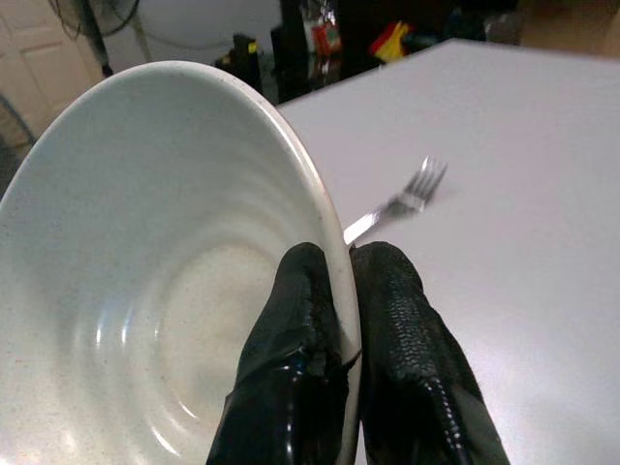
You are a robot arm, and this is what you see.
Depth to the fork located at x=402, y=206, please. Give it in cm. roughly 36.9 cm
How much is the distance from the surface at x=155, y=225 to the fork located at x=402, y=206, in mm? roughly 267 mm
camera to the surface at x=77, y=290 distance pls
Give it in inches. roughly 5.9 in
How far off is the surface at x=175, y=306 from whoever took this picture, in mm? roughly 147 mm
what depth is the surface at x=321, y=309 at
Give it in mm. roughly 67 mm
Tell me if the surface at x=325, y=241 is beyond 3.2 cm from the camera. yes
